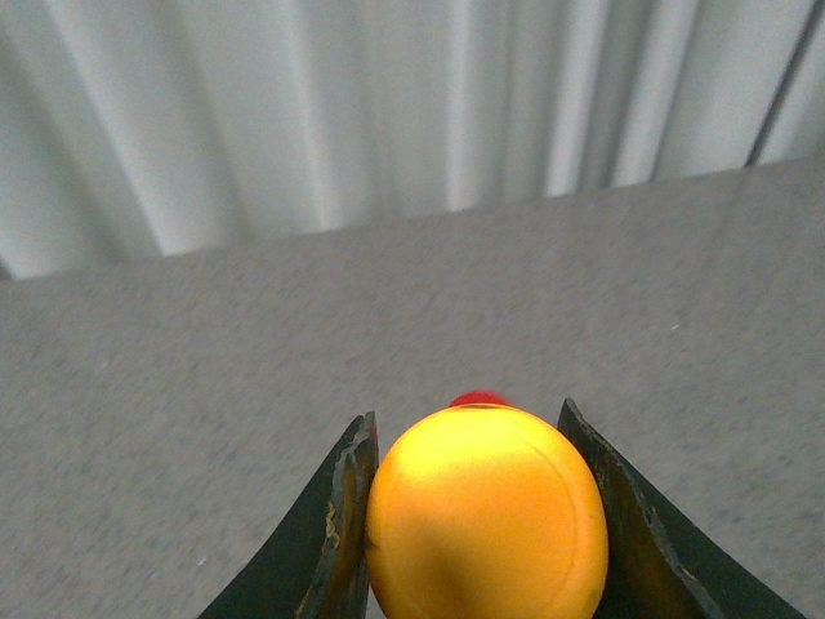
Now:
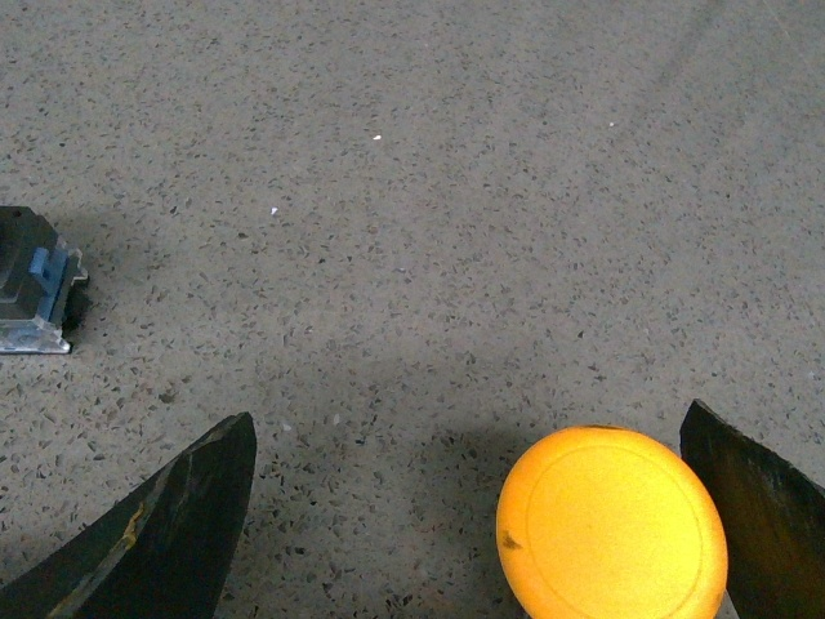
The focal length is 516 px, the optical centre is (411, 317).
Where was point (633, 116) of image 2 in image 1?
[729, 288]
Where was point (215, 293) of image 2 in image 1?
hidden
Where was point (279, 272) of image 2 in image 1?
hidden
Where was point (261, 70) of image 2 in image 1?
[504, 319]
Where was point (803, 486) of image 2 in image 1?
on the gripper
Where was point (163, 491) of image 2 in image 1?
on the gripper
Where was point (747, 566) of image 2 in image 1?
on the gripper
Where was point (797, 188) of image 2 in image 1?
out of view
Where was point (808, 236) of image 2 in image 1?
out of view
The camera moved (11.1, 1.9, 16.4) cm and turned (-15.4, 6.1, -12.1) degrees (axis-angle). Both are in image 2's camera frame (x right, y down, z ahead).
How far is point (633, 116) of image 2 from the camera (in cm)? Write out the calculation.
Same point in image 1: (729, 288)
Lens distortion: small
Without the rotation = (729, 288) rotated by (15.4, -6.1, 12.1) degrees = (680, 212)
Parallax in y = 212 − 116 = 96 px
Pixels from centre = 212 − 317 = -105 px
Depth = (focal length × move down − pixels from centre × move ahead) / parallax = (516 × 1.9 − (-105) × 16.4) / 96 = (980.4 − (-1722)) / 96 = 2702.4 / 96 = 28.2 cm
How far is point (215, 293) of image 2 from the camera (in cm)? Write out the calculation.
Same point in image 1: hidden, so can't triangulate
Depth ≈ 17.6 cm
